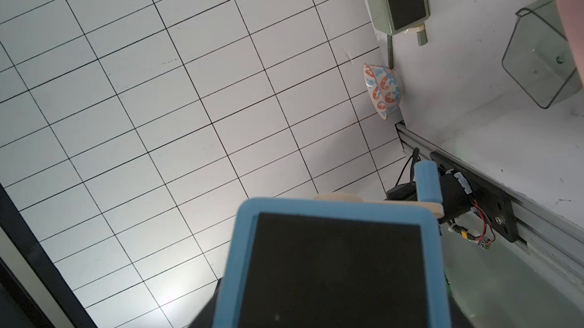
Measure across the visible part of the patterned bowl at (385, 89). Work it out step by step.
Real size ~ 9.3 cm
Edges: (377, 65), (391, 113)
Size in pixels = sqrt((391 - 377)**2 + (113 - 65)**2) = 50 px
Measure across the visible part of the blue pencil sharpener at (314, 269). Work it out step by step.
Real size ~ 5.4 cm
Edges: (225, 269), (442, 269)
Size in pixels = 442 - 225 = 217 px
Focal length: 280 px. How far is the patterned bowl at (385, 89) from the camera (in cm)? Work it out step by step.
Depth = focal length * real size / size in pixels = 280 * 9.3 / 50 = 52.1 cm
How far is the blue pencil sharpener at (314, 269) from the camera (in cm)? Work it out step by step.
Depth = focal length * real size / size in pixels = 280 * 5.4 / 217 = 7.0 cm
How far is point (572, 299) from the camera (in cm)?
30.0
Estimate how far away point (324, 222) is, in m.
0.073
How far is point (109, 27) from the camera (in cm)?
61.1
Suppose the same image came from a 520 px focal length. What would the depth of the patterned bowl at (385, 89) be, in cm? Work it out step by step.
Depth = focal length * real size / size in pixels = 520 * 9.3 / 50 = 96.7 cm
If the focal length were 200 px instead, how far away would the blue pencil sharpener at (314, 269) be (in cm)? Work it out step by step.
Depth = focal length * real size / size in pixels = 200 * 5.4 / 217 = 5.0 cm
